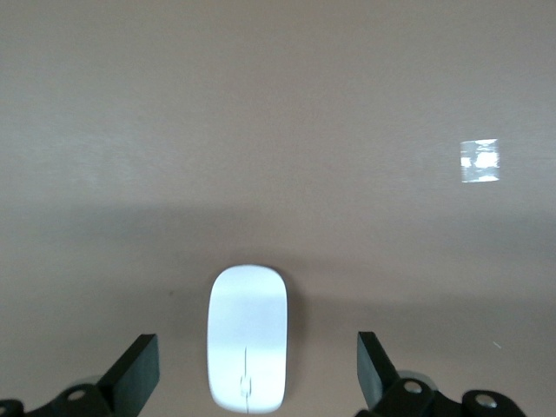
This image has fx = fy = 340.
Check whether the distance from the camera to pixel (492, 258) exceeds 0.6 metres. Yes or no?
no

If I'm looking through this camera, how far away is the mouse seen at (248, 334) in m? Round it. Tell me briefly.
0.24 metres from the camera.

How far off is pixel (229, 174) from whoever took this picture in m? Round it. Answer in a sentence.
I'd say 0.25 metres.

Taking 0.2 metres as the threshold, is pixel (353, 244) beyond it from the camera? Yes or no?
yes

Estimate the camera's range to pixel (435, 274). Measure in m. Round it. Tell me briefly.
0.24 metres or so.

